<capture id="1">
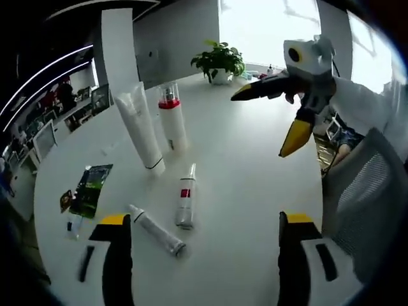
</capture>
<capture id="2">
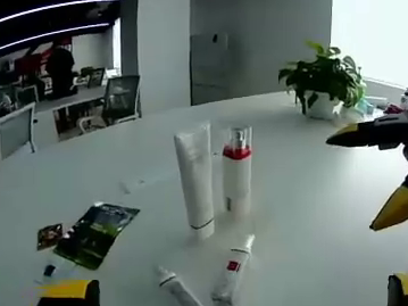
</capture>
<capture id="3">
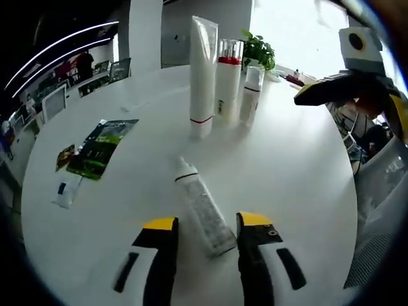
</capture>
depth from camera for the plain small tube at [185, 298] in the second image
9.5 inches

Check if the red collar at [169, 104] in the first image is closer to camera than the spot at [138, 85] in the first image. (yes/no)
no

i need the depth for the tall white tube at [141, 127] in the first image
7.7 inches

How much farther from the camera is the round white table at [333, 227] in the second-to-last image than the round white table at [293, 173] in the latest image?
7.0 inches

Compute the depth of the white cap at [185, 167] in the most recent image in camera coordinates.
5.8 inches

